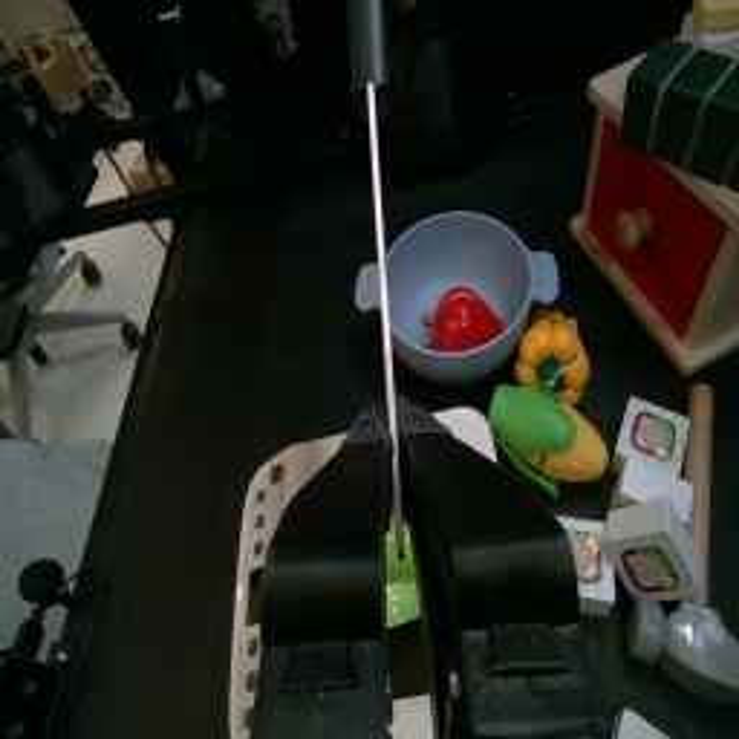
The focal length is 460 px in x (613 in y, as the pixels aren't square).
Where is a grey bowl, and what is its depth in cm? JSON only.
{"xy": [443, 252], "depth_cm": 38.6}
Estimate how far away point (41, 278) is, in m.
1.269
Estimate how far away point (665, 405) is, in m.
0.317
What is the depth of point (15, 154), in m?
0.521
